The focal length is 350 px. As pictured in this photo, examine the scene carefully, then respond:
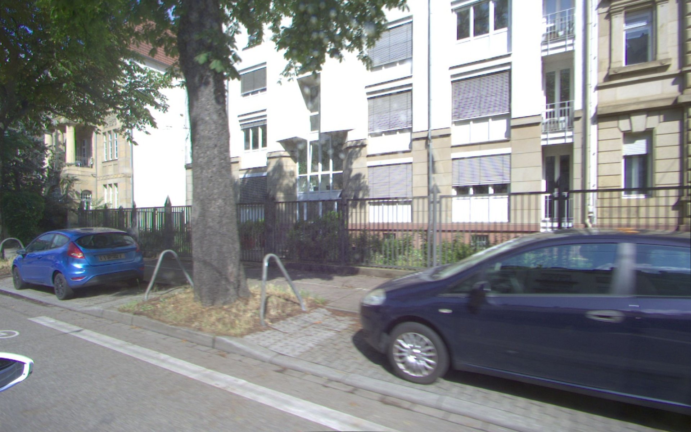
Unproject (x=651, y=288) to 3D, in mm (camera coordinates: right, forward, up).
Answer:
(2281, 2637, -470)

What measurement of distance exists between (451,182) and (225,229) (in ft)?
33.8

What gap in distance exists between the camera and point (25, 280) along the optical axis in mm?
8800

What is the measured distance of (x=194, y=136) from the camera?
583cm

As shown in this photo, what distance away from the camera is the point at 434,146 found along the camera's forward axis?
1423cm

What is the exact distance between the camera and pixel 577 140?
1170cm

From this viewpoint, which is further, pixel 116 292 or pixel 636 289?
pixel 116 292

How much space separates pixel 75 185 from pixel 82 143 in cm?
515

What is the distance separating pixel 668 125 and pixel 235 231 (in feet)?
41.8

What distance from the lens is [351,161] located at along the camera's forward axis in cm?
1629

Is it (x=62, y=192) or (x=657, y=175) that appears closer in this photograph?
(x=657, y=175)

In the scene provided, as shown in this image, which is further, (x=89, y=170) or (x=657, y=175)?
(x=89, y=170)

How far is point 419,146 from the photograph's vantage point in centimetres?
1458

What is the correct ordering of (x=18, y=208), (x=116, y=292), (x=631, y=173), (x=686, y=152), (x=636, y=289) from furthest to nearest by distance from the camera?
(x=18, y=208) > (x=631, y=173) > (x=686, y=152) > (x=116, y=292) > (x=636, y=289)

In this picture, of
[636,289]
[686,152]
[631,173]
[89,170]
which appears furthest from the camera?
[89,170]

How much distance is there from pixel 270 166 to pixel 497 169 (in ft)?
37.3

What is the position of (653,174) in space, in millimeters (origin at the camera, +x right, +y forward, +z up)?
(9462, 10862, 1432)

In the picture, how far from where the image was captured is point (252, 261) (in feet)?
37.7

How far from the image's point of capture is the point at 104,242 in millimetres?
8739

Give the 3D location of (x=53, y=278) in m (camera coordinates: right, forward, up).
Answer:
(-6.39, 7.70, -1.17)

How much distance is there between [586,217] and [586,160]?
183 cm

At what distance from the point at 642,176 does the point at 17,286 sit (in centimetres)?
1841

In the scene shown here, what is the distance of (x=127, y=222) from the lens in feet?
51.3
